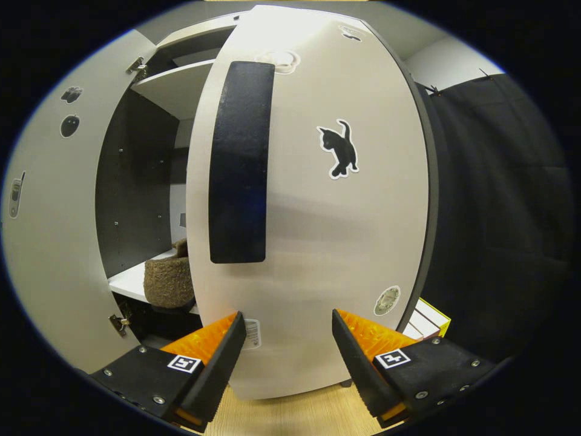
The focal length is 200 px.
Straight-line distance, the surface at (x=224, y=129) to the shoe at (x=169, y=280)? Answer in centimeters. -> About 16.8 cm.
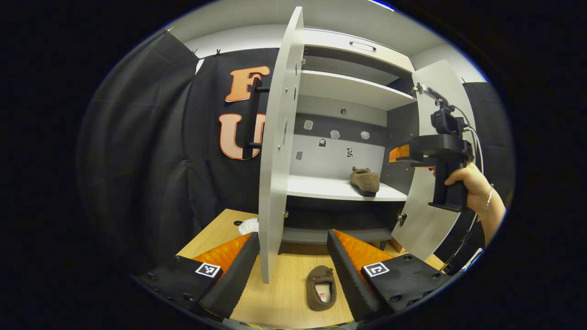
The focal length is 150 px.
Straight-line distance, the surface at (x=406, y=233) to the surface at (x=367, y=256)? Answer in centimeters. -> About 46.1 cm.
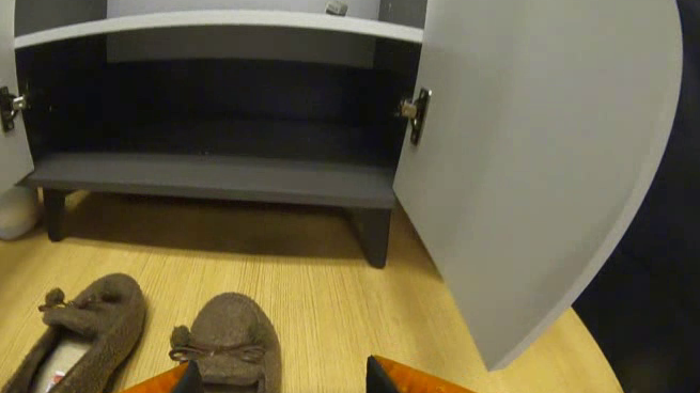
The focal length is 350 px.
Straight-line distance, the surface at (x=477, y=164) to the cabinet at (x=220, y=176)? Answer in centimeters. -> About 26.1 cm.
